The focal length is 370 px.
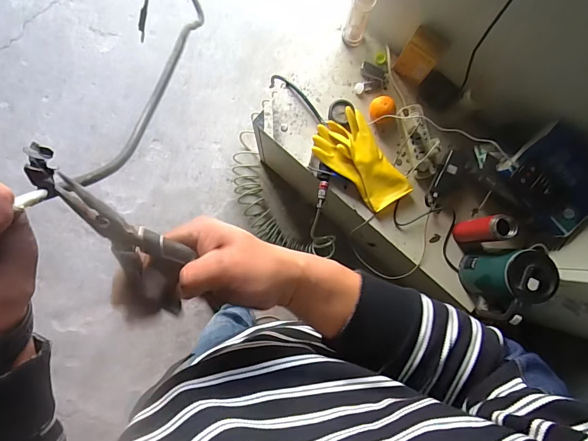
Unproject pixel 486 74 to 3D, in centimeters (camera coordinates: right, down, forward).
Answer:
(42.7, -32.4, 81.5)

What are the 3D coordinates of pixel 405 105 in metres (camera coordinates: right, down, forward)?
(0.280, -0.289, 0.922)

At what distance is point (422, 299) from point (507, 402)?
10.5cm

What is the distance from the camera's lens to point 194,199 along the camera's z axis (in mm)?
1237

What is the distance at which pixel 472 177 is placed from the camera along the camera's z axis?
811 mm

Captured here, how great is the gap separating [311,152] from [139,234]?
0.70 m

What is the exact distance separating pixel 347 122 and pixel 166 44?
0.79 meters

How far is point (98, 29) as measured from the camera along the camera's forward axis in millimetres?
1253

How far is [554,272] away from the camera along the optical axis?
638 mm

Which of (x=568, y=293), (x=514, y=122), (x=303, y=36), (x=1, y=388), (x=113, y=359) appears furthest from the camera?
(x=303, y=36)

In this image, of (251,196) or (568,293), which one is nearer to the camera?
(568,293)

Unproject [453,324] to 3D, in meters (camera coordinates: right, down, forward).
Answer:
(0.146, 0.095, 0.336)

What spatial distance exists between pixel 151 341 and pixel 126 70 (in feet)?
2.99

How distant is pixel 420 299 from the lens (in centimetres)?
35.4

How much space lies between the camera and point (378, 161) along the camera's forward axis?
0.89 m

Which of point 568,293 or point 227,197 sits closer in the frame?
point 568,293

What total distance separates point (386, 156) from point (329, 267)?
2.116ft

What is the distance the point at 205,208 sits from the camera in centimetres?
122.7

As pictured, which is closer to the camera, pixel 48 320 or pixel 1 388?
pixel 1 388

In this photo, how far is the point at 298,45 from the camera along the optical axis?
1323 millimetres

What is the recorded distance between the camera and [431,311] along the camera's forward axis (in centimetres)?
34.1

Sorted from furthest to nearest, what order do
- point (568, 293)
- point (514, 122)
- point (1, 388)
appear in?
1. point (514, 122)
2. point (568, 293)
3. point (1, 388)

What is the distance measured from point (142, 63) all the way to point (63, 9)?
0.31m
